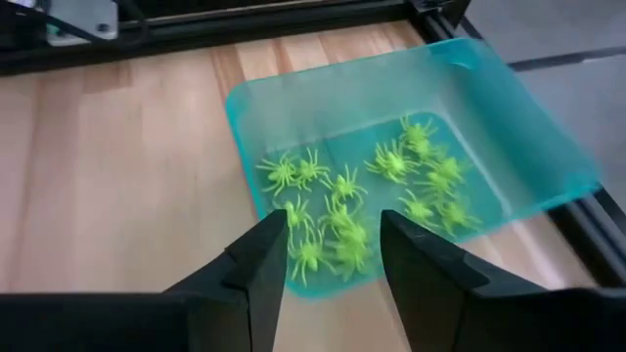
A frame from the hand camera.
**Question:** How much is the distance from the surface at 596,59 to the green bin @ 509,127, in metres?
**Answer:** Around 1.949 m, point to point.

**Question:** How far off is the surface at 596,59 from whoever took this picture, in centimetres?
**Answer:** Maybe 157.3 cm.

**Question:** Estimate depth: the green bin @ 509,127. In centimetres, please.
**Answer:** Depth: 21.4 cm.

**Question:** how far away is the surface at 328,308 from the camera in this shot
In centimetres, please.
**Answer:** Roughly 18.9 cm from the viewpoint.

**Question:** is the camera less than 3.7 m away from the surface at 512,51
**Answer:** yes

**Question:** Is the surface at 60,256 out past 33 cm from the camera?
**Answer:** no

